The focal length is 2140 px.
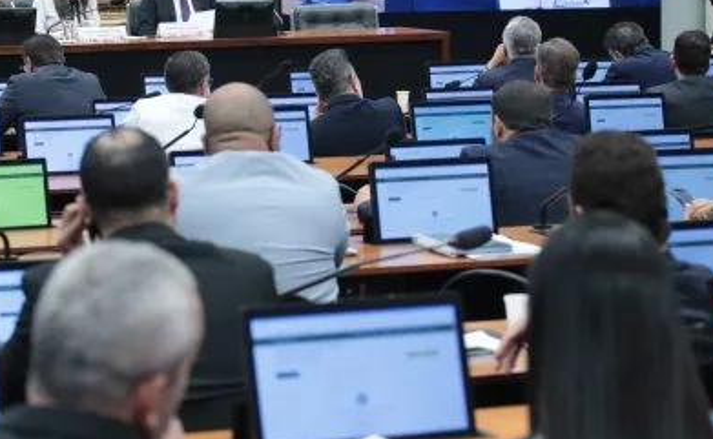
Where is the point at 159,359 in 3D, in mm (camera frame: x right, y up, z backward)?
(-232, -165, -2508)

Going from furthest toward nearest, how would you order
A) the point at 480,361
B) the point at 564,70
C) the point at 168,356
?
the point at 564,70 → the point at 480,361 → the point at 168,356

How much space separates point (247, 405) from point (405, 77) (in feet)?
35.2

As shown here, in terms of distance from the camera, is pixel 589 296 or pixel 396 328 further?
pixel 396 328

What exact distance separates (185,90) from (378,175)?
8.28 feet

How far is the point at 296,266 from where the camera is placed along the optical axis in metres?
5.75

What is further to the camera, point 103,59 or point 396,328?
point 103,59

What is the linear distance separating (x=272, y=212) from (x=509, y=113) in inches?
94.1

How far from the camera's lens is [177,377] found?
254 cm

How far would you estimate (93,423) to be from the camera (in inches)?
96.4

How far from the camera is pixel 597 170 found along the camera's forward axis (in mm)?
4405

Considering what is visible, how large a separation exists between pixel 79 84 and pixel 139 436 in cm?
852

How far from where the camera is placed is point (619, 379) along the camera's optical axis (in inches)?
103

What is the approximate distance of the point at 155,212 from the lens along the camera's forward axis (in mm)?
4549

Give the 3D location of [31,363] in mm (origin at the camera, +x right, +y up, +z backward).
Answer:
(-392, -174, -2568)

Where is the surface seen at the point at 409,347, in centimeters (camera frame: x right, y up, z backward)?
(10, -25, -416)

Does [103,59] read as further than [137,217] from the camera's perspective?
Yes

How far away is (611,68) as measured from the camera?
40.3ft

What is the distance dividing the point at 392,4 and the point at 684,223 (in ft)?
39.8

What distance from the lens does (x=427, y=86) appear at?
43.8ft

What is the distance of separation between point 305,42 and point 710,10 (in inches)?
250

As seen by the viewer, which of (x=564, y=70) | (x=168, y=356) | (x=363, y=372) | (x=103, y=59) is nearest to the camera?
(x=168, y=356)

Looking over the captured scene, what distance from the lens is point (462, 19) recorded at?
17.9 m
